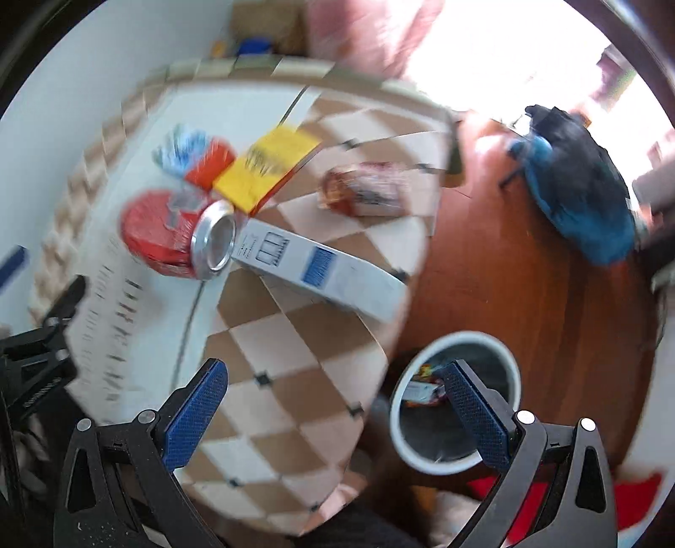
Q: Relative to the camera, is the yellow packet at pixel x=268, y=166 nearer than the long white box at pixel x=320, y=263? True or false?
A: false
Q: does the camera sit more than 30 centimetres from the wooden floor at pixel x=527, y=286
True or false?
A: true
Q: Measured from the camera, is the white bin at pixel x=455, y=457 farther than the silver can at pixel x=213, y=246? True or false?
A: true
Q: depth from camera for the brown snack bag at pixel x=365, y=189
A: 20.4 centimetres
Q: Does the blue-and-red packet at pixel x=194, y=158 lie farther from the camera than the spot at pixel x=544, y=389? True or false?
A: false
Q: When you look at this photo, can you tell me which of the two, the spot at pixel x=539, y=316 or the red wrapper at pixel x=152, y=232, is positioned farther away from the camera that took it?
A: the spot at pixel x=539, y=316
